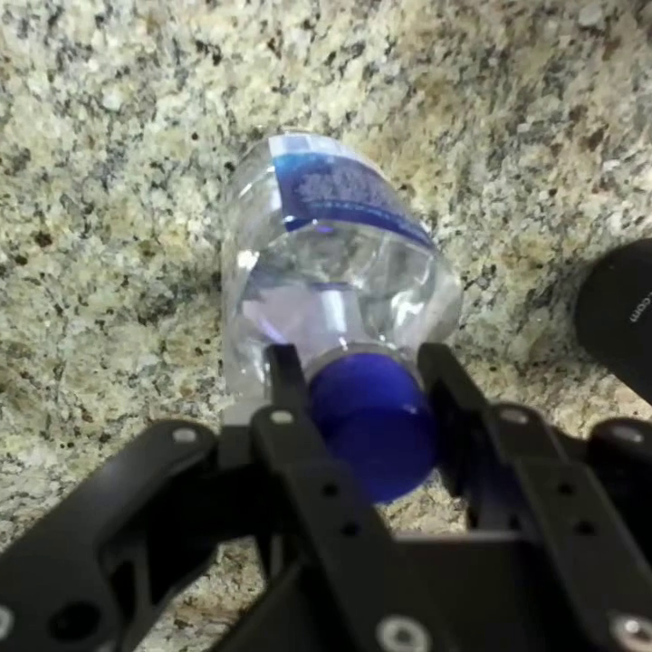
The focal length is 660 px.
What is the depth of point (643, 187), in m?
0.314
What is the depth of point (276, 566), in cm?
10.7
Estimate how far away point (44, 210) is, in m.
0.298
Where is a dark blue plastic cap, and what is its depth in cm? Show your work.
Pixel: (375, 426)
Opposite edges: (337, 359), (415, 487)
Span in the image = √((415 - 337)² + (487 - 359)²) = 150 px
Physical span ≈ 3.3 cm
Distance from the camera = focal length · physical span / span in the image = 660 · 3.3 / 150 = 14.5 cm
